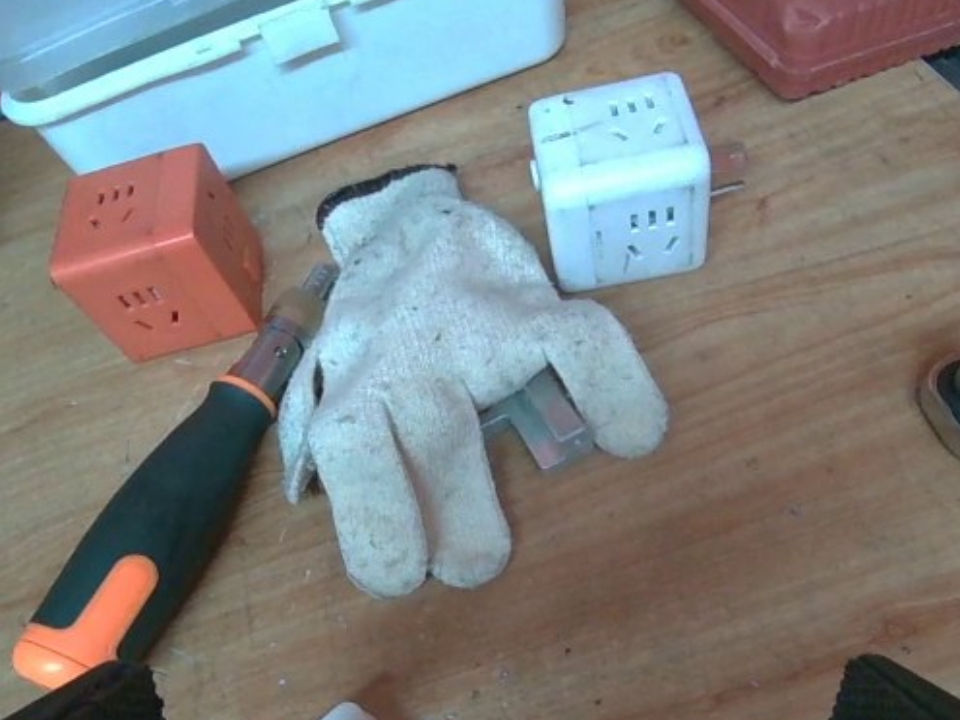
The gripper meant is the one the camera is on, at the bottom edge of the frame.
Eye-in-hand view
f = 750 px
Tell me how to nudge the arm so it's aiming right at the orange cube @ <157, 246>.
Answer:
12.8 centimeters left, then 1.0 centimeters up.
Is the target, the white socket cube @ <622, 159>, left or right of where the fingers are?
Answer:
Right.
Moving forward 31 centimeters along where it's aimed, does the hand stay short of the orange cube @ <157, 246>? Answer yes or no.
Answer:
No.
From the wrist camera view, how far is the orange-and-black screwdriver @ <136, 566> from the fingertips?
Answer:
17.8 centimeters.
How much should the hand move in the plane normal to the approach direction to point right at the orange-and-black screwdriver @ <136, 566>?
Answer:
11.4 centimeters left, then 7.0 centimeters down.
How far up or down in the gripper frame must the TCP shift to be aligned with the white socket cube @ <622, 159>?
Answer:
4.2 centimeters up.
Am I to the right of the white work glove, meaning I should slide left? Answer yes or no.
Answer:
Yes.
